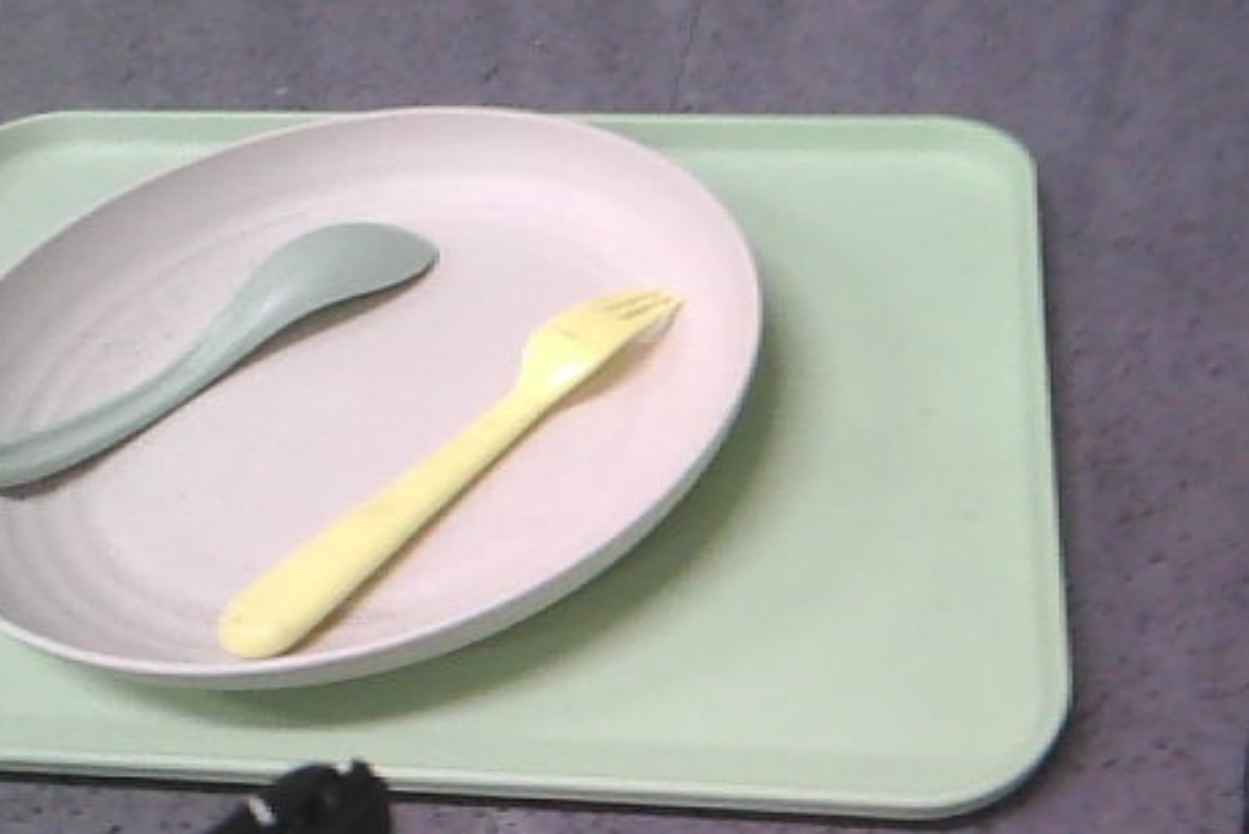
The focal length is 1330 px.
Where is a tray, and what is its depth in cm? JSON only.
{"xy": [832, 639], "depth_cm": 31.7}
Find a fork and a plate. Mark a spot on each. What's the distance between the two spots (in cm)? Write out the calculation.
Fork: pixel (289, 599), depth ≈ 32.9 cm
Plate: pixel (109, 569), depth ≈ 34.5 cm
Gap in the image plane ≈ 5.2 cm
Depth gap = 34.5 - 32.9 = 1.6 cm
Total distance = sqrt(gap in the image plane^2 + depth gap^2) = sqrt(5.2^2 + 1.6^2) = 5.4 cm
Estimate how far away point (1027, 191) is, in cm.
42.4
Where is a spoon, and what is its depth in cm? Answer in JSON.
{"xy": [348, 259], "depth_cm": 40.8}
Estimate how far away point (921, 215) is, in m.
0.43
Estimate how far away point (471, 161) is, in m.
0.44
